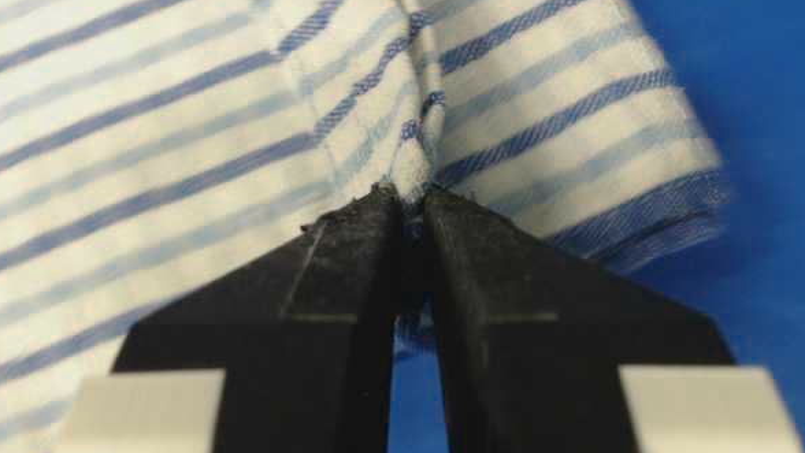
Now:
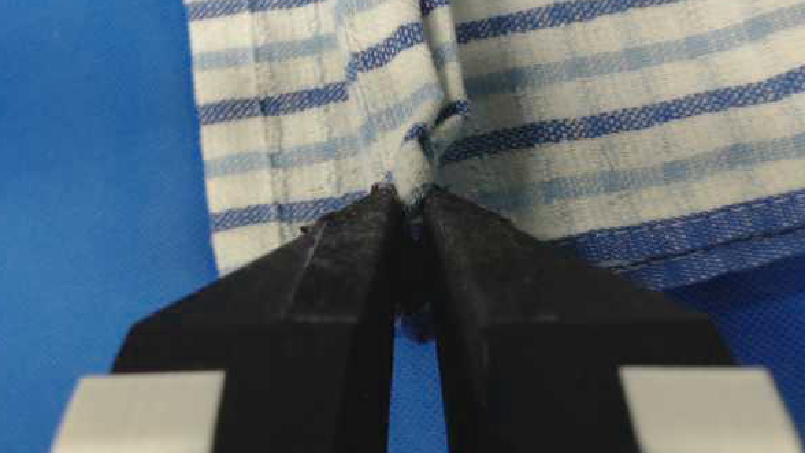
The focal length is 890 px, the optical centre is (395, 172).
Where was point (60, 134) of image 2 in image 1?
out of view
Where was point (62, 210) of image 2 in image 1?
out of view
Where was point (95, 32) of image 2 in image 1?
out of view
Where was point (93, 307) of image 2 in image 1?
out of view
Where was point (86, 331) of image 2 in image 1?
out of view
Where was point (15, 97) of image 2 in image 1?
out of view
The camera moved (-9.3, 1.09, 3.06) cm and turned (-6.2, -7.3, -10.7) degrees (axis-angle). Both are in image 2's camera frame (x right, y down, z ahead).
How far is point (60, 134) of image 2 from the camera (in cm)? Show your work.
Same point in image 1: out of view, so can't triangulate
Depth by eye ≈ 22.8 cm
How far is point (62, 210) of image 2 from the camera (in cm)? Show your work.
Same point in image 1: out of view, so can't triangulate
Depth by eye ≈ 22.3 cm
